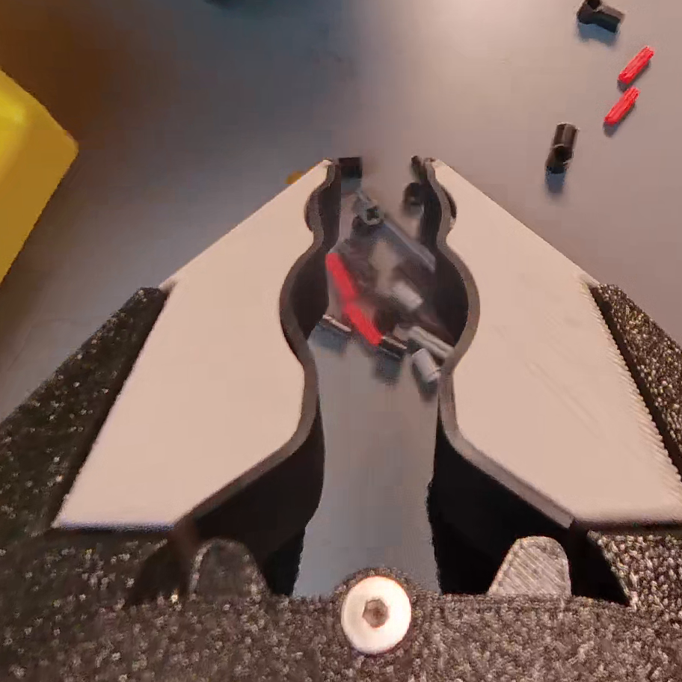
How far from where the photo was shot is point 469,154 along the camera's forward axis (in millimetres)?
196

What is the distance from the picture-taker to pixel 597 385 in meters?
0.079

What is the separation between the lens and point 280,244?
105mm

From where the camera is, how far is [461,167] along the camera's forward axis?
0.642ft

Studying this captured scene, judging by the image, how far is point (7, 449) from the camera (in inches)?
3.05

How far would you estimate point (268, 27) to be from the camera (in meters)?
0.205

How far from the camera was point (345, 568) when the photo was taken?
0.621 feet

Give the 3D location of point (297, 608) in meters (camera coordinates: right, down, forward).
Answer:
(-0.003, 0.022, 0.058)

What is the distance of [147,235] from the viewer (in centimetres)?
20.2

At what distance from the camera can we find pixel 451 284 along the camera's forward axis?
10.5 cm
